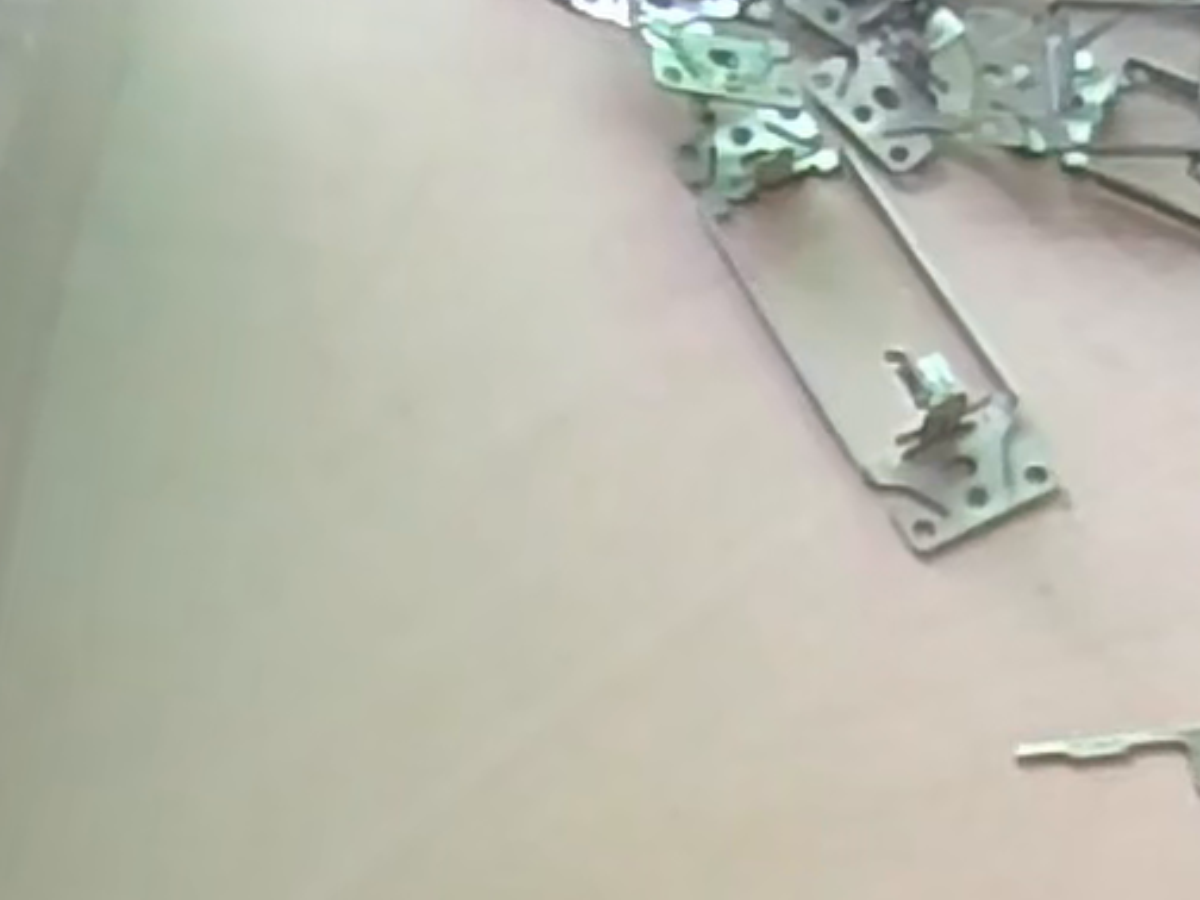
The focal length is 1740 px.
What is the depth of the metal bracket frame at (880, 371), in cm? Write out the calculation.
Opposite edges: (777, 185), (997, 524)
Real size ≈ 8.1 cm
Size in pixels = √((997 − 777)² + (524 − 185)²) = 404 px
Depth = focal length × real size / size in pixels = 1740 × 8.1 / 404 = 34.9 cm
